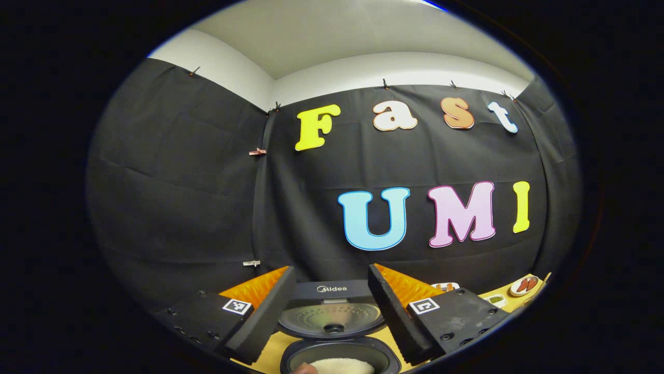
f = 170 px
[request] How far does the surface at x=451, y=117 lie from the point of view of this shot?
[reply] 62.7 cm
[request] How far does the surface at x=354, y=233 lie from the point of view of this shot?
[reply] 71.9 cm
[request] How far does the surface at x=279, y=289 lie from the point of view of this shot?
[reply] 9.4 cm
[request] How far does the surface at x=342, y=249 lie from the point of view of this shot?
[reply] 71.2 cm
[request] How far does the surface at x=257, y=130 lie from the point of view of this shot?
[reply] 99.6 cm
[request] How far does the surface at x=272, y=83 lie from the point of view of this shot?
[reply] 128.3 cm
